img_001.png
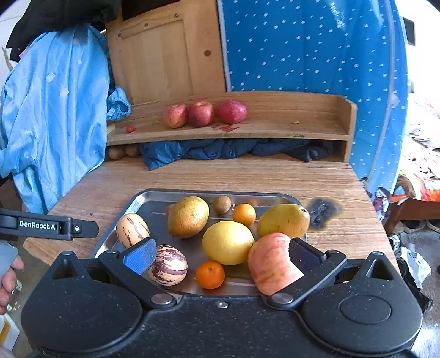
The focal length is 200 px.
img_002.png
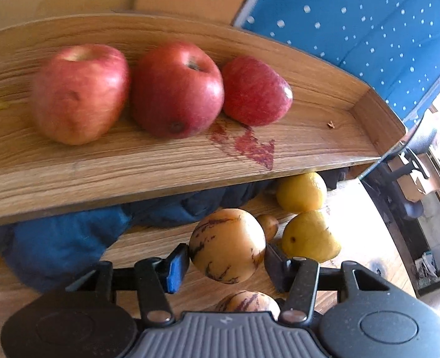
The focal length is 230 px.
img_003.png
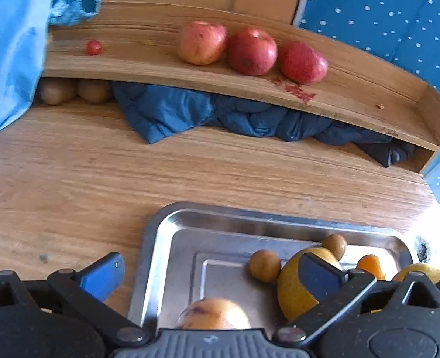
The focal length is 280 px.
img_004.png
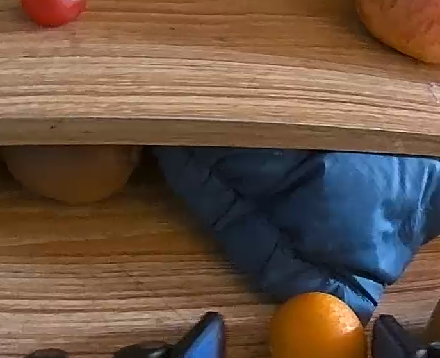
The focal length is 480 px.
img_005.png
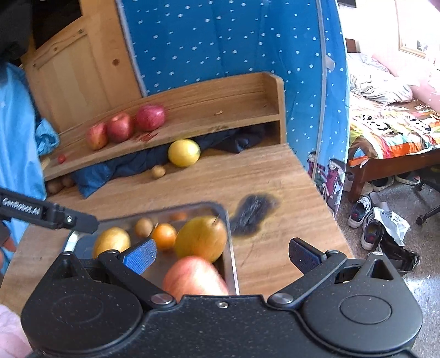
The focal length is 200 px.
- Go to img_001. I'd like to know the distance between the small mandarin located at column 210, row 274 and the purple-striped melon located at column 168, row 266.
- About 4.6cm, straight-line.
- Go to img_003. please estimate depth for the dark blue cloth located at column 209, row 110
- The camera is 33.8cm from the dark blue cloth located at column 209, row 110.
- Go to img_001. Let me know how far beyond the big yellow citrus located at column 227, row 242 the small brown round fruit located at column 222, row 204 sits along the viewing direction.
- About 9.4cm.
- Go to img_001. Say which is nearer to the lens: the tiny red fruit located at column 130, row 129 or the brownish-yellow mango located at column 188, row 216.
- The brownish-yellow mango is nearer the lens.
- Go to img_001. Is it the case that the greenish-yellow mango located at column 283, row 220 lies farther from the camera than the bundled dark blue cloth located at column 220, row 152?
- No.
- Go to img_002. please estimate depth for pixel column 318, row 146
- I'd estimate 24.4cm.
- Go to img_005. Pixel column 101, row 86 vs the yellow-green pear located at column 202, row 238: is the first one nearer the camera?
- No.
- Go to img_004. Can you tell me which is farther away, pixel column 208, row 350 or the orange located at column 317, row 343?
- The orange located at column 317, row 343 is farther.
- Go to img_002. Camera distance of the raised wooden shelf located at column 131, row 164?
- Estimated at 14.1cm.
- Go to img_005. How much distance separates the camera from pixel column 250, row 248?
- 24.5cm from the camera.
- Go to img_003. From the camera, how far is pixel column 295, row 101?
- About 32.6cm from the camera.
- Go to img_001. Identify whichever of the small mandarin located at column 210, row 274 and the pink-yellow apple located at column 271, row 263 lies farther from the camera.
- The small mandarin sits farther back.
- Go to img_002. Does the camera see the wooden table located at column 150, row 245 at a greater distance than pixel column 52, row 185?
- Yes.
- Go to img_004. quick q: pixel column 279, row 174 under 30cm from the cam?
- Yes.
